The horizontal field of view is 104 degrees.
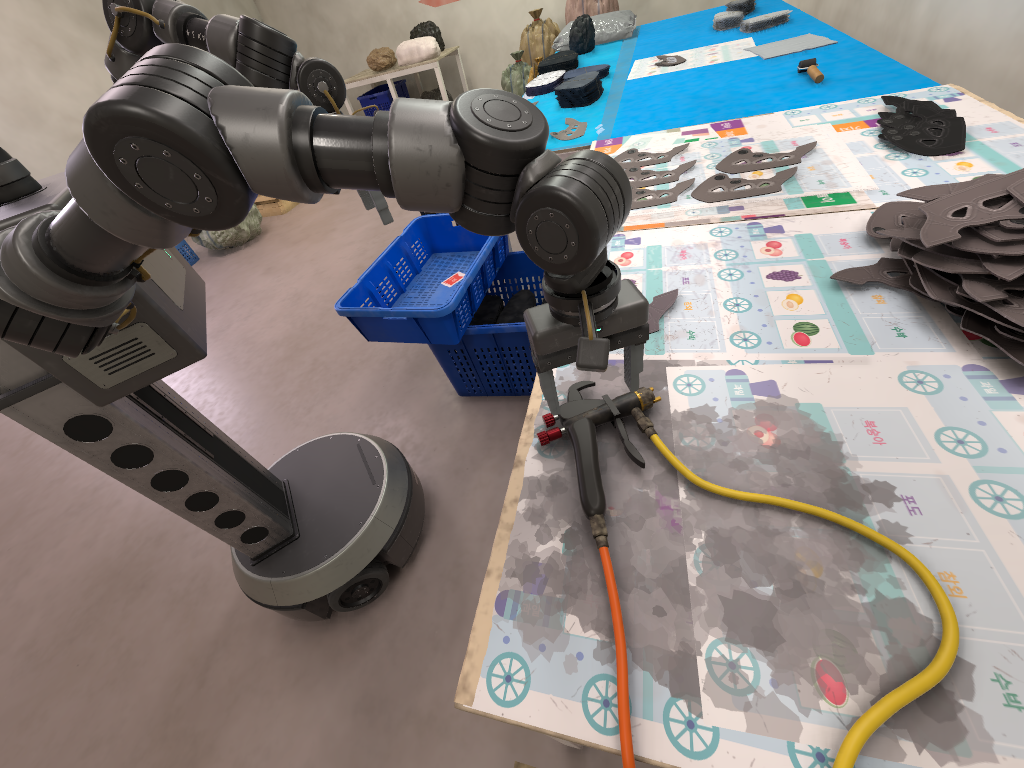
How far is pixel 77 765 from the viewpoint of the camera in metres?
1.07

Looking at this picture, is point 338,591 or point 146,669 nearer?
point 338,591

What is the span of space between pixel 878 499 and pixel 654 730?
31.9cm

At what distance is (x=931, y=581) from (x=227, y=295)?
145.44 inches

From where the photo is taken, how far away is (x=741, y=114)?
128.2cm

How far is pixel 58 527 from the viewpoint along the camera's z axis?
1.69 m

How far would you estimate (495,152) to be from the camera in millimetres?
281

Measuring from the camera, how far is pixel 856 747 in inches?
11.36

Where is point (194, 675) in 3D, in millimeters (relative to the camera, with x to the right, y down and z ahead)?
(-916, 841, 1164)

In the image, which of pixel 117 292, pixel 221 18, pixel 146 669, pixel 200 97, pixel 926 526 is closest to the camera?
pixel 200 97

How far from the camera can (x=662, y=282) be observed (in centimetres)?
74.1

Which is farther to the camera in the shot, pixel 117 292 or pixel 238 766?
pixel 238 766

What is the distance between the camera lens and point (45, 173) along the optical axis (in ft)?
10.98

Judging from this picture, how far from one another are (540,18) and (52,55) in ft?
14.62

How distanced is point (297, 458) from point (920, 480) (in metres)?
1.45

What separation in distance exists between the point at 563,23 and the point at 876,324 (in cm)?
569.1

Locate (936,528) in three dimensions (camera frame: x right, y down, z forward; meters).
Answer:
(0.406, 0.138, 0.386)

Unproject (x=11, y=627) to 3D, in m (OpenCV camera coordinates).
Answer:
(-1.742, 0.847, 1.404)

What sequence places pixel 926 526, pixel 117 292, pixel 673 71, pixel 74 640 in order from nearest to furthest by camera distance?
pixel 926 526, pixel 117 292, pixel 74 640, pixel 673 71

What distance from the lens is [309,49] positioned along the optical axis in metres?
5.34

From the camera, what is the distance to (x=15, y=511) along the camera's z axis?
181.9 centimetres

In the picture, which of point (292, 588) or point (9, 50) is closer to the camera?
point (292, 588)

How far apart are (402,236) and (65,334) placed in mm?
1272
